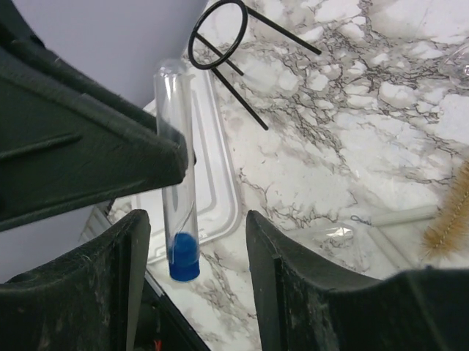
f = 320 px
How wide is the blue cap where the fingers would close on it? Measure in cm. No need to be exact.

1 centimeter

